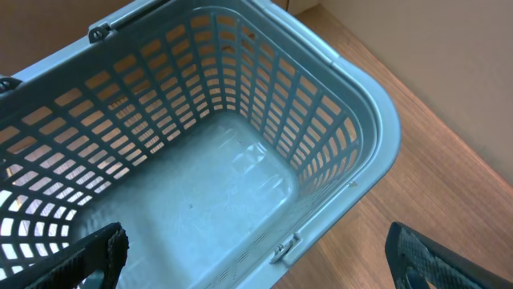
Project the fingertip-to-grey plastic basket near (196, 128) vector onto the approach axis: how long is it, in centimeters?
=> The fingertips would draw even with the grey plastic basket after a forward move of 38.6 cm.
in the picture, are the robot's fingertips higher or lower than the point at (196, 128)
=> In the picture, the robot's fingertips appear lower than the point at (196, 128).
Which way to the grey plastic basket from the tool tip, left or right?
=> Horizontally, the grey plastic basket is offset from the gripper to the left.
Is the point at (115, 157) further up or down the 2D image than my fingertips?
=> The point at (115, 157) is further up in the 2D image.
